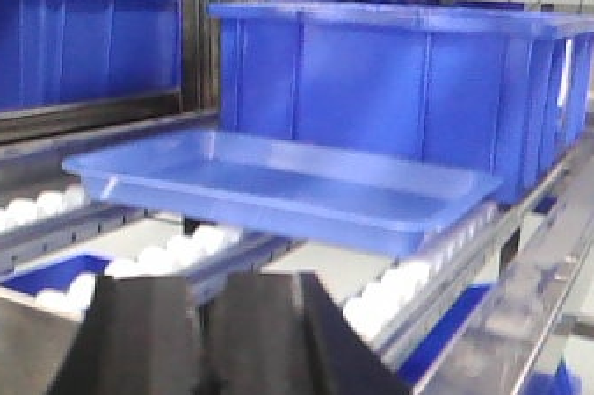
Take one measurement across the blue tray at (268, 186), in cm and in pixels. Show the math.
Real size ≈ 35.6 cm
Opposite edges: (76, 154), (464, 219)
Size in the image = √((464 - 76)² + (219 - 154)²) = 393 px
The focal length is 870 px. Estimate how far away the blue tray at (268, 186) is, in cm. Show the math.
Distance from the camera = focal length · real size / size in the image = 870 · 35.6 / 393 = 78.8 cm
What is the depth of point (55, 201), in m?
0.752
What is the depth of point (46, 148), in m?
0.820
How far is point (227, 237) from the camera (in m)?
0.666
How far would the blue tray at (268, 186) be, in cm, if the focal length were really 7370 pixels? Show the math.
Distance from the camera = focal length · real size / size in the image = 7370 · 35.6 / 393 = 667.6 cm
